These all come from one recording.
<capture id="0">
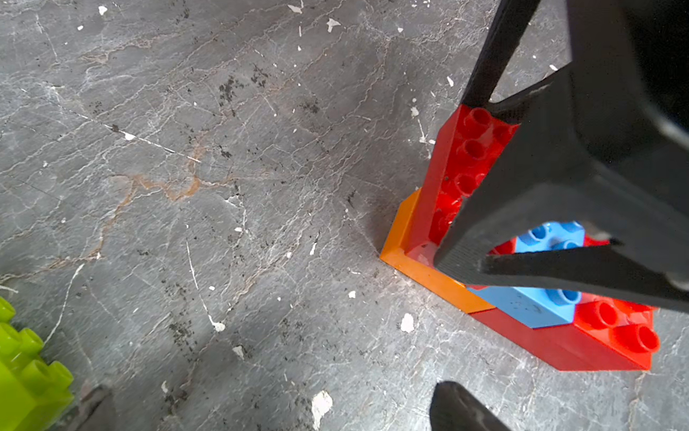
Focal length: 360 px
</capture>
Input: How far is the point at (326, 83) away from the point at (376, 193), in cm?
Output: 6.8 centimeters
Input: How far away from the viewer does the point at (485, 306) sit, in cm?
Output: 17.1 centimeters
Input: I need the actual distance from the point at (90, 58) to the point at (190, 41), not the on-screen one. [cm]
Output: 5.3 centimeters
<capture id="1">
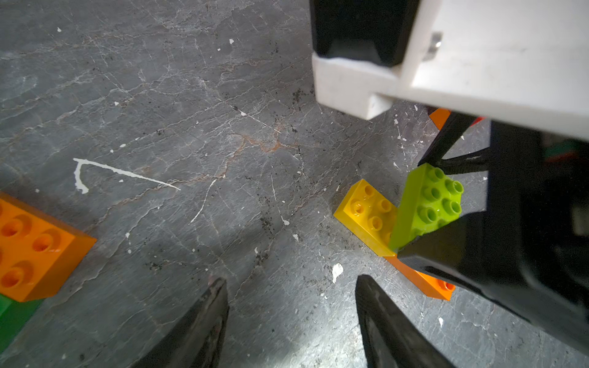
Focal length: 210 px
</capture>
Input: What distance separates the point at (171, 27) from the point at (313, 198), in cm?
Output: 19.8 centimeters
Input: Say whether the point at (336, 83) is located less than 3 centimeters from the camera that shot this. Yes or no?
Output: No
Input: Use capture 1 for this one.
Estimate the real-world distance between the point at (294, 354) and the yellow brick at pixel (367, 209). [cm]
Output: 10.1 centimeters
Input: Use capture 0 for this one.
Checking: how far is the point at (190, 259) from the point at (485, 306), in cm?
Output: 13.0 centimeters
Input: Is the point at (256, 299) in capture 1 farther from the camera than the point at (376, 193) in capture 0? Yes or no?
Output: No
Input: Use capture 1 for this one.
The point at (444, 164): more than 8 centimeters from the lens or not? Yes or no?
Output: Yes
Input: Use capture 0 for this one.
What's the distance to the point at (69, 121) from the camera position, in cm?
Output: 14.9 centimeters
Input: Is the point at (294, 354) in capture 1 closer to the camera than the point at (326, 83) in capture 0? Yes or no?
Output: Yes
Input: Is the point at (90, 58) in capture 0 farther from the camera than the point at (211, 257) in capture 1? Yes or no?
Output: Yes
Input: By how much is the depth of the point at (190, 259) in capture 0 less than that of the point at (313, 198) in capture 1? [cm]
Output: 2.2 centimeters
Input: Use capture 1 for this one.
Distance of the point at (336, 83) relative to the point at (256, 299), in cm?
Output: 13.0 centimeters
